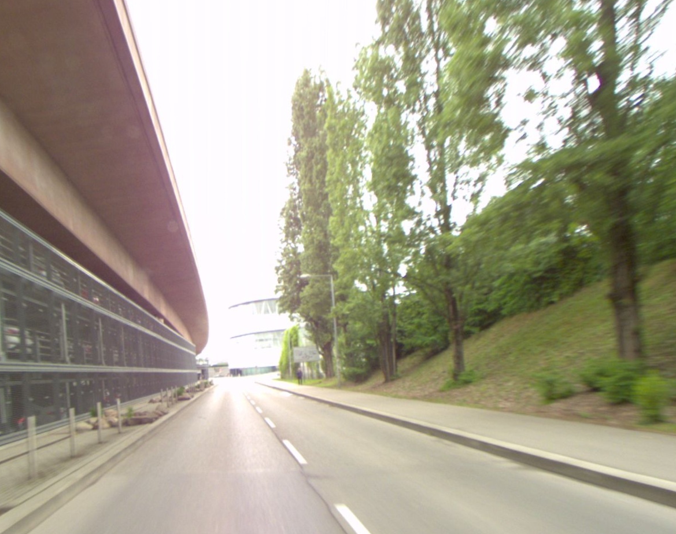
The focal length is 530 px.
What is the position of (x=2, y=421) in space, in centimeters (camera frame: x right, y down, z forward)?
(-805, 355, 1098)

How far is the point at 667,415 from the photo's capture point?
12.3 m

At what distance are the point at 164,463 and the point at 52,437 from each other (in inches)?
267

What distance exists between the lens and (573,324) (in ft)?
74.6

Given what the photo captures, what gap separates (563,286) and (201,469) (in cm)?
2236

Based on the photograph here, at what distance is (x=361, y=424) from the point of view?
15137 millimetres

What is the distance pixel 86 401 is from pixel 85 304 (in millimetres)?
3883

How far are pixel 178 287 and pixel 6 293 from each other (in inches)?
1504

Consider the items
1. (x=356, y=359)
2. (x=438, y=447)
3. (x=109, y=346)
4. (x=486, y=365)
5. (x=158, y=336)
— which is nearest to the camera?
(x=438, y=447)

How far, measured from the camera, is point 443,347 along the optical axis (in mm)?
33719

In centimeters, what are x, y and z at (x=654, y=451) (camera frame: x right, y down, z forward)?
(476, 289, 882)

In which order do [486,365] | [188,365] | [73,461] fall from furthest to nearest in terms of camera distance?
[188,365]
[486,365]
[73,461]

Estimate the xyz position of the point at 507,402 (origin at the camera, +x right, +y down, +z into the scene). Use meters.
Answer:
(5.50, 4.59, 18.55)

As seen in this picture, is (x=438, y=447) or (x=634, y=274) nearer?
(x=438, y=447)

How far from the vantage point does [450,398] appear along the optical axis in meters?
21.5

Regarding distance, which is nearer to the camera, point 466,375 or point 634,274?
point 634,274

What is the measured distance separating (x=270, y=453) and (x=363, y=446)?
201 centimetres

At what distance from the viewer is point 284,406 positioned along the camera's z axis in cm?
2373

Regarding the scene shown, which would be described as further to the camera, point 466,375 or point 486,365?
point 486,365

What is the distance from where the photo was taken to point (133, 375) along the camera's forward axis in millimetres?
26789

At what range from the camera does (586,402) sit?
49.3 feet

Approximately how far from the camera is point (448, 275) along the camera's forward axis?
879 inches

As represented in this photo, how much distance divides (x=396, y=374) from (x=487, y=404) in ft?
47.1
